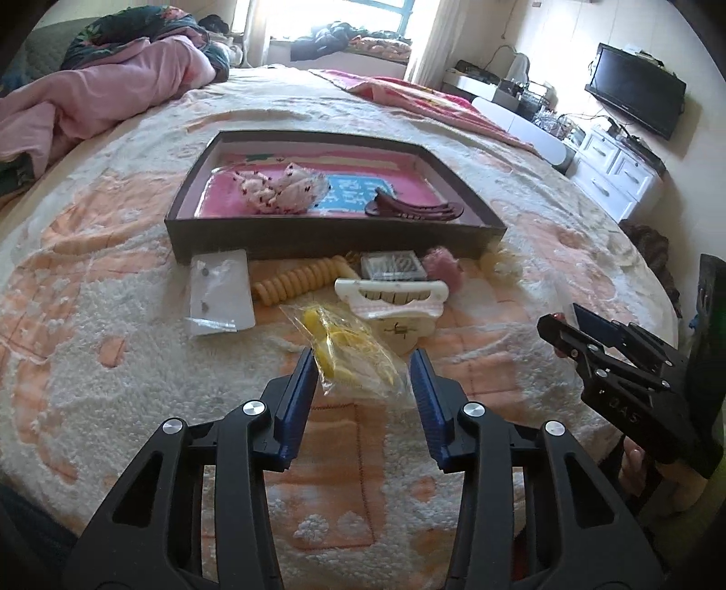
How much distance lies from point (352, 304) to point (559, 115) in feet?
7.976

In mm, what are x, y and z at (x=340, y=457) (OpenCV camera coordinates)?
(-11, 84, 122)

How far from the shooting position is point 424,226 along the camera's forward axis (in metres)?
0.215

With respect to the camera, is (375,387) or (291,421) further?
(375,387)

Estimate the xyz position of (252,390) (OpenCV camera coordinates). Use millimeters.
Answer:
(-57, 53, 132)

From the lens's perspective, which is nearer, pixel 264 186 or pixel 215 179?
pixel 264 186

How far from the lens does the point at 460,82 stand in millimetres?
2068

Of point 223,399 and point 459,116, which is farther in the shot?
point 459,116

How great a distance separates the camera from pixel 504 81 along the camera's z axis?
1800 mm

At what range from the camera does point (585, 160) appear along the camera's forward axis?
3.793 ft

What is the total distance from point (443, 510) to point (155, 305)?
0.214 metres

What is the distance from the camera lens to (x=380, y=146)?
0.376 metres

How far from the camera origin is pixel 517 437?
6.2 centimetres

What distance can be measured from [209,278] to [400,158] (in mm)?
338

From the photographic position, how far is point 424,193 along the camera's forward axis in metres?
0.343

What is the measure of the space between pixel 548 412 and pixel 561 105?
249.3cm

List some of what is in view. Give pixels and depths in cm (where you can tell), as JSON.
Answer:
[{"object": "bed blanket", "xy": [91, 317]}, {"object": "spotted fabric bow", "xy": [282, 188], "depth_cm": 21.5}, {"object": "blue card", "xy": [351, 194], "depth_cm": 29.0}, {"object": "dark tray", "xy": [317, 236], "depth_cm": 19.9}]

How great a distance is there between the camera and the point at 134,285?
15.5 centimetres
